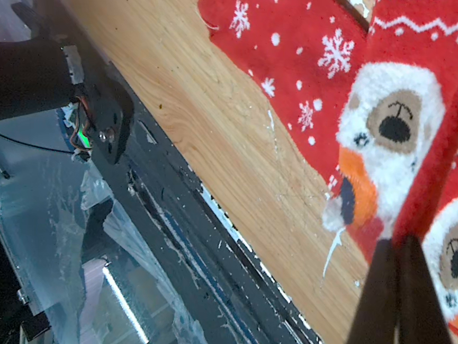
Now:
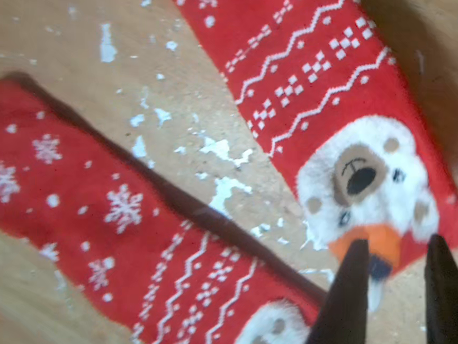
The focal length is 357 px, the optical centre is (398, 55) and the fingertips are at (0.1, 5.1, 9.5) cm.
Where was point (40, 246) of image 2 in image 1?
[261, 80]
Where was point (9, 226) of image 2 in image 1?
[239, 59]
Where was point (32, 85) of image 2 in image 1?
out of view
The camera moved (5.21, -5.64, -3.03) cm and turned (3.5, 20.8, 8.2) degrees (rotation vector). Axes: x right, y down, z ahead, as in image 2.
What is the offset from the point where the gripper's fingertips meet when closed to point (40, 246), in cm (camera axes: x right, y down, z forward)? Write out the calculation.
Same point in image 1: (261, 80)
Lens distortion: small, but non-square pixels can throw off triangulation
Depth ≈ 19.5 cm
Right of the camera ≈ -19.6 cm
Down from the camera ≈ 9.8 cm
From the fingertips = (right, down, depth) − fingertips = (-19.6, 9.8, 19.5) − (0.1, 5.1, 9.5) = (-19.7, 4.7, 10.0) cm
Would the fingertips close on that exact spot? no
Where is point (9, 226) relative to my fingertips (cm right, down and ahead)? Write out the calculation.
Same point in image 1: (239, 59)
Lens distortion: small, but non-square pixels can throw off triangulation
Depth ≈ 20.1 cm
Right of the camera ≈ -22.0 cm
Down from the camera ≈ 9.0 cm
From the fingertips = (right, down, depth) − fingertips = (-22.0, 9.0, 20.1) − (0.1, 5.1, 9.5) = (-22.1, 3.9, 10.6) cm
Would the fingertips close on that exact spot? no
